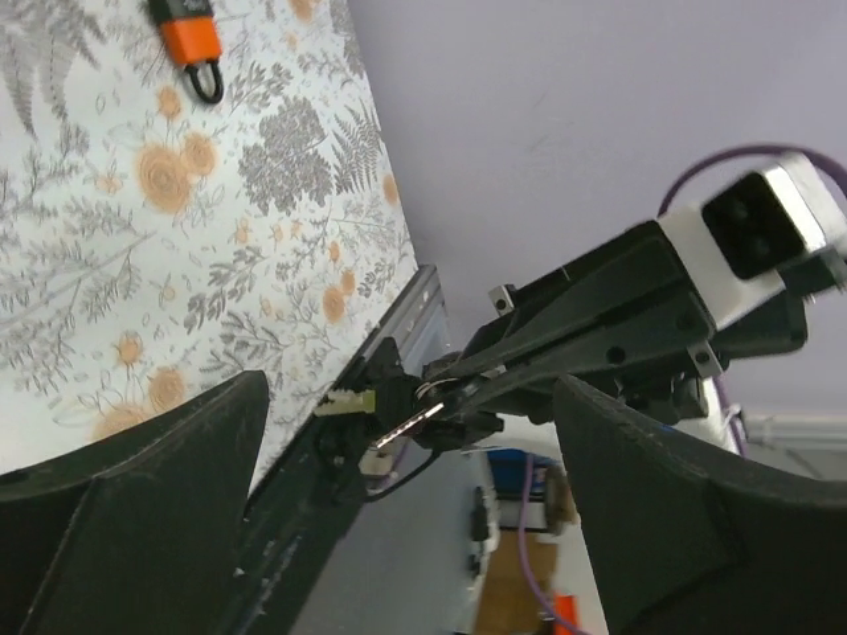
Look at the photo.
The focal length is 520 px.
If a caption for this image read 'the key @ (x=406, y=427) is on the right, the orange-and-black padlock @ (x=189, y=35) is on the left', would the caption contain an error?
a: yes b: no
b: no
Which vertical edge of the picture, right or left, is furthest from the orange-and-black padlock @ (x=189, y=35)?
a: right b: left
a: right
